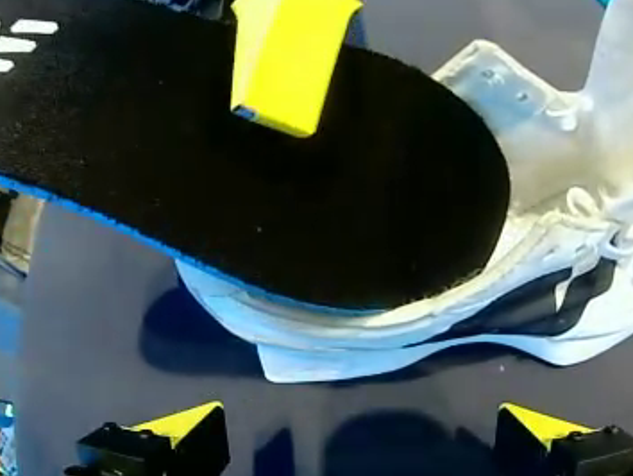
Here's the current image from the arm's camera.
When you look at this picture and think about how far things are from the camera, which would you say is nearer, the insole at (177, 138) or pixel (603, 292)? The insole at (177, 138).
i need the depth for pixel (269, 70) 73 mm.
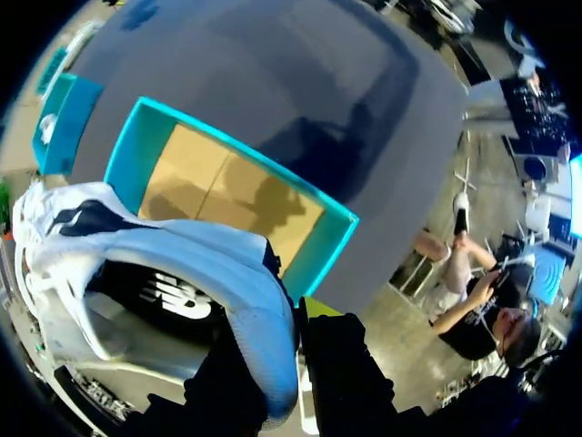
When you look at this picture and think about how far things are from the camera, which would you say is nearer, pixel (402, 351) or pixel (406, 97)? Pixel (406, 97).
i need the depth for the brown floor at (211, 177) 340 mm.
